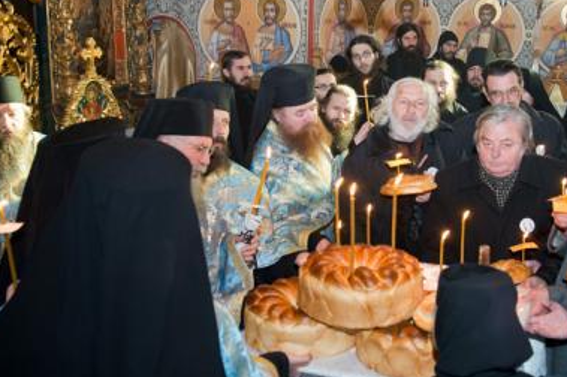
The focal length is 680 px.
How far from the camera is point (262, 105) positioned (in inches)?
179

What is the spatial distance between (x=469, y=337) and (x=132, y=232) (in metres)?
0.97

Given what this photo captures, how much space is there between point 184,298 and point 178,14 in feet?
31.4

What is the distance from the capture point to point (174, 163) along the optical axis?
193 cm

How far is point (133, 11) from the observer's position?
28.9 feet

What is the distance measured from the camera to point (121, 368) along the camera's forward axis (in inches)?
72.8

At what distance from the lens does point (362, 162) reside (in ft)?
15.2

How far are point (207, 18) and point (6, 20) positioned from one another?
13.4ft

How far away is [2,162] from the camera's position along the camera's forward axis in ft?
14.4

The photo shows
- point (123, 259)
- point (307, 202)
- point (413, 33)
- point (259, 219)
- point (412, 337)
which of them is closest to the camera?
point (123, 259)

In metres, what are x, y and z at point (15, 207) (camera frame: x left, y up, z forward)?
(1.64, -0.12, 4.35)

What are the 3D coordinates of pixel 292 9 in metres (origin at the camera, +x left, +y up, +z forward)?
(-0.15, 2.75, 10.57)

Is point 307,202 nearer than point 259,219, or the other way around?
point 259,219

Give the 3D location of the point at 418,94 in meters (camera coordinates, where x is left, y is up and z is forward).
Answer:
(-0.91, 0.64, 4.58)

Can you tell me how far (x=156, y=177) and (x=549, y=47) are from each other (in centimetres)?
1207

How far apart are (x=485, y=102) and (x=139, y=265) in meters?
6.13

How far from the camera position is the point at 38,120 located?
7.79 meters

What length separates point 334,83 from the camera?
6.82 metres

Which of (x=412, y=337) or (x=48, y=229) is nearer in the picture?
(x=48, y=229)

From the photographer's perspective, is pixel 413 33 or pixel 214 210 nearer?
pixel 214 210

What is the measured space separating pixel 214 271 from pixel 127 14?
6253mm

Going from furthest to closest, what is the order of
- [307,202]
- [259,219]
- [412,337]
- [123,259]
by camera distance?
1. [307,202]
2. [259,219]
3. [412,337]
4. [123,259]

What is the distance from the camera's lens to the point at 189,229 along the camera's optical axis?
1.91 metres
